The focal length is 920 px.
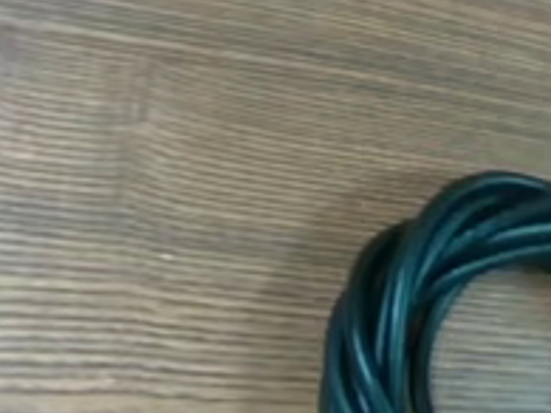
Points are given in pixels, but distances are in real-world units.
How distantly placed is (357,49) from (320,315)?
0.08 m

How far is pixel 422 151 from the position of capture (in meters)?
0.27

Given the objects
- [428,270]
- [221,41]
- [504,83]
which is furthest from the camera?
[504,83]

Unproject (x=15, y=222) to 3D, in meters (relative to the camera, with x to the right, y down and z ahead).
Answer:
(-0.059, 0.004, 0.237)

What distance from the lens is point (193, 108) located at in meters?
0.25

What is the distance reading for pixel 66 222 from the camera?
0.24 meters

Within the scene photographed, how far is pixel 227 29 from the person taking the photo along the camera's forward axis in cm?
26.2

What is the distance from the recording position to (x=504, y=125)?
27.8 cm

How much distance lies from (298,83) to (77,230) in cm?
7.1

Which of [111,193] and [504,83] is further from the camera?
[504,83]

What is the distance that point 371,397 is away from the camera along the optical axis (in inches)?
8.83

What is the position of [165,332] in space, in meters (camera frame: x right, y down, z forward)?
(-0.025, 0.031, 0.239)

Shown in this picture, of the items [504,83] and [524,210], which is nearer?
[524,210]

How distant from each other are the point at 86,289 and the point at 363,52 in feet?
0.33

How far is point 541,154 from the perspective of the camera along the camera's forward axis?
279mm

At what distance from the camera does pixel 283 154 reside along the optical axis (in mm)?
258

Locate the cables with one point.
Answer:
[368, 397]
